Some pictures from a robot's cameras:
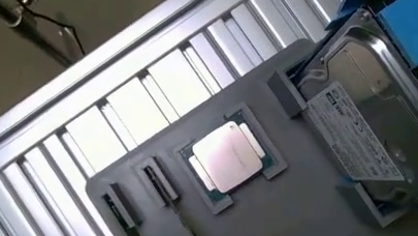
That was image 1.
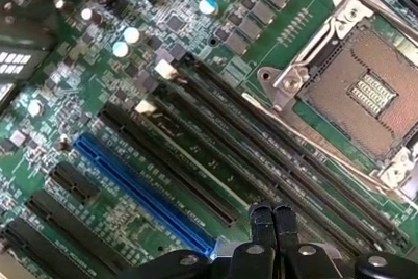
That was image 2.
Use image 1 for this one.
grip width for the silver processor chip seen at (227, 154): 0.050 m
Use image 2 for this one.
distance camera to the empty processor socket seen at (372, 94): 0.207 m
